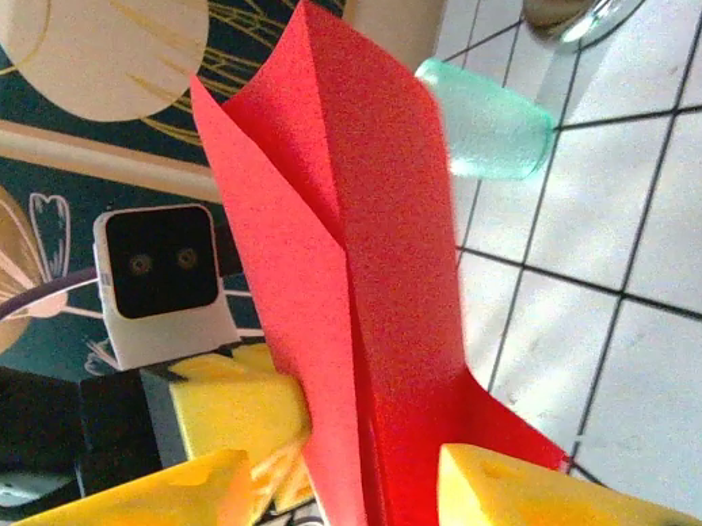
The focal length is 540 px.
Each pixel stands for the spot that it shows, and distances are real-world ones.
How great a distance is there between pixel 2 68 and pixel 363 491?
718mm

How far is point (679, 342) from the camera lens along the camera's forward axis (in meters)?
0.259

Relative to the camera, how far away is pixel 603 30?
0.354 metres

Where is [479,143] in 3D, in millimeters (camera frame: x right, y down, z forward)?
(88, -83, 375)

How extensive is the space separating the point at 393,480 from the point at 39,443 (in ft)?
0.604

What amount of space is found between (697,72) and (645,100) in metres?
0.033

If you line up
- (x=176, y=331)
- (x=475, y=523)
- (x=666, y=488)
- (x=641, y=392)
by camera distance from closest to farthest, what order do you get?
1. (x=475, y=523)
2. (x=176, y=331)
3. (x=666, y=488)
4. (x=641, y=392)

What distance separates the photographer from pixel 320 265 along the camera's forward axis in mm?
124

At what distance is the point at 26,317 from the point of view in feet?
2.116

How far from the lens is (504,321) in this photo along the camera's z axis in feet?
1.327

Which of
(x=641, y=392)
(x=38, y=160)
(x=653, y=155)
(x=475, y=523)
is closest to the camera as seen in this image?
(x=475, y=523)

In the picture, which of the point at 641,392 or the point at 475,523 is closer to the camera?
the point at 475,523

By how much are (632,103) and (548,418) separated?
0.196 metres

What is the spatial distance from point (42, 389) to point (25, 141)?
0.518 metres

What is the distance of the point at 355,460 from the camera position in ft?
0.397

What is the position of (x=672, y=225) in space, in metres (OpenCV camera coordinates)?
(0.163, -0.019, 0.277)

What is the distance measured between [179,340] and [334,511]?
105mm

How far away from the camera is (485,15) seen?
0.540m

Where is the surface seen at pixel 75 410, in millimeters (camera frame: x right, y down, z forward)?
(-129, 69, 243)

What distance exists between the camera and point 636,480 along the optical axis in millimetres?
266

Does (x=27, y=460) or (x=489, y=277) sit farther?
(x=489, y=277)

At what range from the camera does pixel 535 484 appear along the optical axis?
0.073 meters
